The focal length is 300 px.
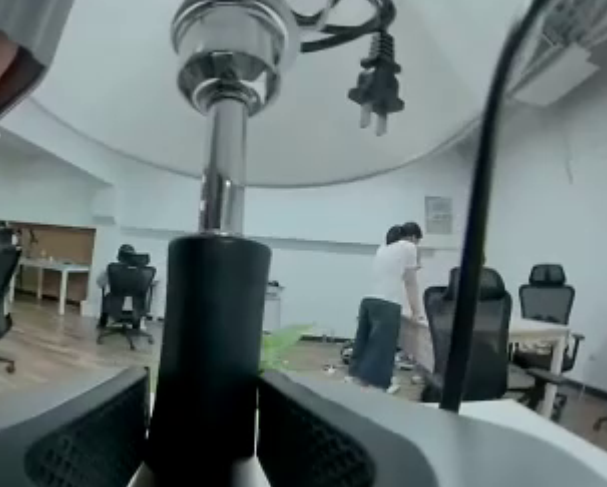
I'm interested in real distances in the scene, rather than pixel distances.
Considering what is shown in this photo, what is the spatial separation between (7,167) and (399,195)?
645.1 centimetres

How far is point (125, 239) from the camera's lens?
13.377 feet

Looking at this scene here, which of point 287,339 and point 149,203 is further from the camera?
point 149,203

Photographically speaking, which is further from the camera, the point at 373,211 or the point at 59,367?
the point at 373,211

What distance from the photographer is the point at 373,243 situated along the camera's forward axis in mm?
4465

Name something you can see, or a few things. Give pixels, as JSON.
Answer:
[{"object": "black stem", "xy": [207, 319]}, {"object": "chrome bulb socket", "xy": [219, 59]}]

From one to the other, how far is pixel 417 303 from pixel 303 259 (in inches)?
89.64

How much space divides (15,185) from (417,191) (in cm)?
648.5

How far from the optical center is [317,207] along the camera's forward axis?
4.418 meters

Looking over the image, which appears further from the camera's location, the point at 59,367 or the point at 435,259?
the point at 435,259

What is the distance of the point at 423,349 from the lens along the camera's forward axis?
6.224 ft

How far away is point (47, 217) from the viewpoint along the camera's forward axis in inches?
144.59

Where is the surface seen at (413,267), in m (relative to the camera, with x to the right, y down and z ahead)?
(0.852, 0.185, 2.427)

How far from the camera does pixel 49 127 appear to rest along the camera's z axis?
100.04 inches

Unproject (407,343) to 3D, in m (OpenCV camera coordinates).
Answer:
(0.747, 0.691, 2.170)

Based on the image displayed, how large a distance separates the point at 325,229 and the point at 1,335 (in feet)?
12.897

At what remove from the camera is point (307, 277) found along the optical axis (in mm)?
4388

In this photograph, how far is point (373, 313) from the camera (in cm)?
243.7
